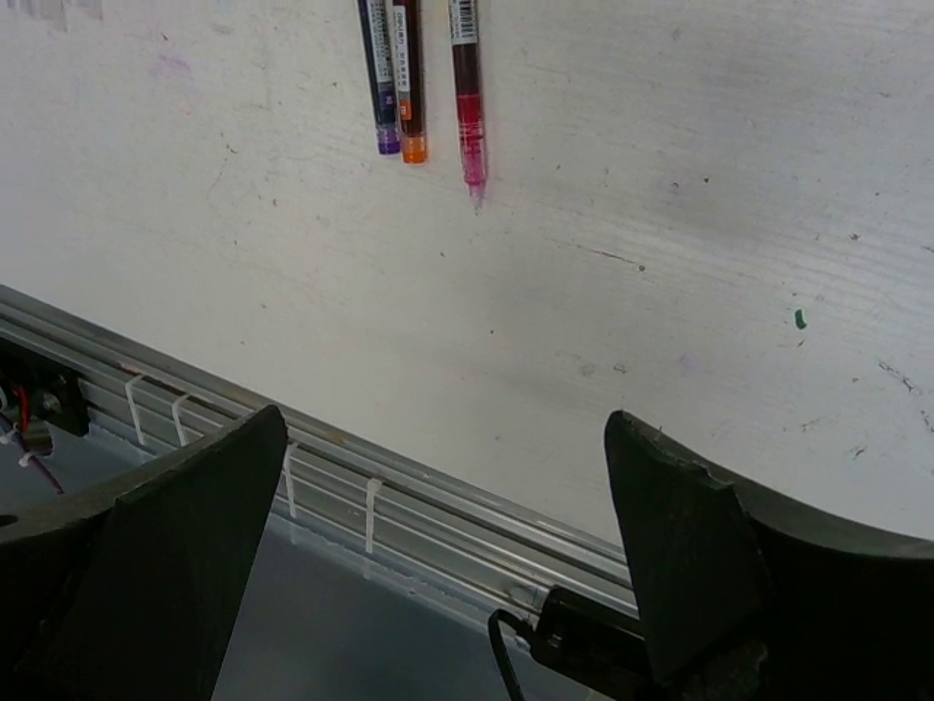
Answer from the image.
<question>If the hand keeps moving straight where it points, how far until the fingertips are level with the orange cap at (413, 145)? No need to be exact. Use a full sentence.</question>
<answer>Along the tool axis, the orange cap at (413, 145) sits beyond the tool tip by 14 centimetres.</answer>
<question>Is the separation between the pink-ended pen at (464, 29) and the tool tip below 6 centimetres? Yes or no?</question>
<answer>No</answer>
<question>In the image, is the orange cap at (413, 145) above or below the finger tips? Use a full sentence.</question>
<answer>In the image, the orange cap at (413, 145) is above the finger tips.</answer>
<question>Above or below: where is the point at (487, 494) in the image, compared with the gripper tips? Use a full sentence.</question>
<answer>In the image, the point at (487, 494) is below the gripper tips.</answer>
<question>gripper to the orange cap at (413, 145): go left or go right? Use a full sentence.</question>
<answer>Relative to the end effector, the orange cap at (413, 145) falls on the left.</answer>
